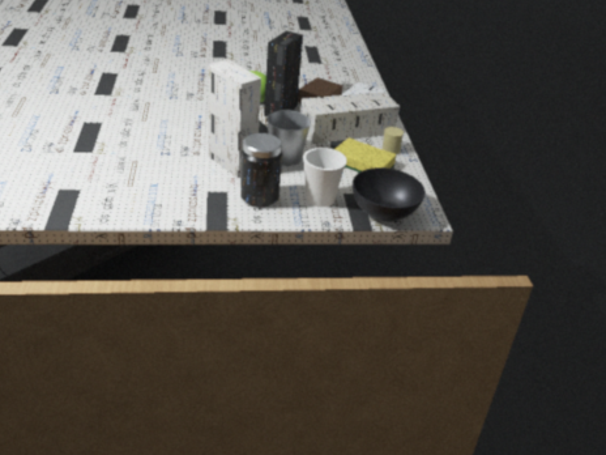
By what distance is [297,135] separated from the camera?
119.1cm

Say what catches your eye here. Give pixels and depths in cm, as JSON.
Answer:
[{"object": "box", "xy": [349, 117], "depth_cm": 130.8}, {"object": "cylinder", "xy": [392, 140], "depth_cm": 128.5}]

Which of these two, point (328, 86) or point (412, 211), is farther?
point (328, 86)

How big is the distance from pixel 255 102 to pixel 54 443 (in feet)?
1.947

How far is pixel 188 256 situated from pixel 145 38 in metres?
0.813

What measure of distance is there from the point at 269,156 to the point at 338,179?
0.419 ft

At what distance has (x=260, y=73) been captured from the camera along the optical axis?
1.410 m

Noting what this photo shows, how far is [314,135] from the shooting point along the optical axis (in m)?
1.302

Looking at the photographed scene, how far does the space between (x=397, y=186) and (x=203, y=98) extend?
51.3 cm

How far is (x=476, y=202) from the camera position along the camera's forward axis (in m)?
2.682

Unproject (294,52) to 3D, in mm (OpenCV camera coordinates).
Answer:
(-17, -355, 1336)

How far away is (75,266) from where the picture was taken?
2.107 m

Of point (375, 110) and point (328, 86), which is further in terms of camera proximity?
point (328, 86)

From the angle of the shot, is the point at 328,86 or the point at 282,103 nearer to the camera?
the point at 282,103

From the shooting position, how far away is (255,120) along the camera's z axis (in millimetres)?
1144

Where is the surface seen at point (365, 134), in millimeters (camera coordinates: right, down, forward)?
(128, -192, 1348)

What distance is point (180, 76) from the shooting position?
4.978 ft

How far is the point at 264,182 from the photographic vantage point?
108.5cm
